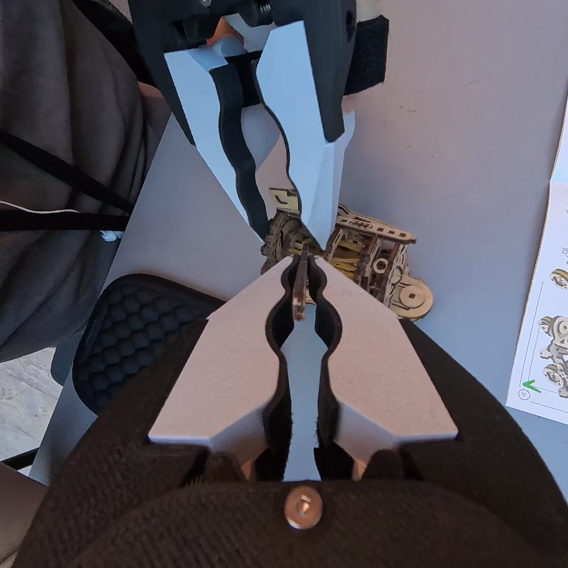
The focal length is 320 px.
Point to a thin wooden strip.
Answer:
(299, 295)

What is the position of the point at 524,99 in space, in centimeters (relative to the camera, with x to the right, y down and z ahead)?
(17.5, -13.3, 21.9)

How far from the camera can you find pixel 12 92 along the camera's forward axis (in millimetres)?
242

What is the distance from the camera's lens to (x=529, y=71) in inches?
8.68

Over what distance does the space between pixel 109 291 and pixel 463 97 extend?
336 mm

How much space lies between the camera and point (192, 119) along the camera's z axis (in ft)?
0.518

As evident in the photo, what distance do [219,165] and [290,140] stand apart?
1.86 inches

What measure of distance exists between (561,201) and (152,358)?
12.62 inches

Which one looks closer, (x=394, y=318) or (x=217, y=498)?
(x=217, y=498)

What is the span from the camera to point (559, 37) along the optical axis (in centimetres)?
21.7

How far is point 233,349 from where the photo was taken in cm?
8.6

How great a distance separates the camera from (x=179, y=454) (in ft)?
0.207

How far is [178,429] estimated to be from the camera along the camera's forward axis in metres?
0.067

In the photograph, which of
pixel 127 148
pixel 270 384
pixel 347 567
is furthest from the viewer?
pixel 127 148

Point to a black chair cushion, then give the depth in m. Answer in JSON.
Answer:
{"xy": [134, 324], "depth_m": 0.283}

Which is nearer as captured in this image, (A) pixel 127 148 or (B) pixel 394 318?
(B) pixel 394 318

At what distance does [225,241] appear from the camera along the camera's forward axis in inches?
11.34

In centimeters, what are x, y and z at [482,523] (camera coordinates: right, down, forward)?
(3.0, 3.6, 4.6)

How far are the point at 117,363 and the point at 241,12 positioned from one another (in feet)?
0.874
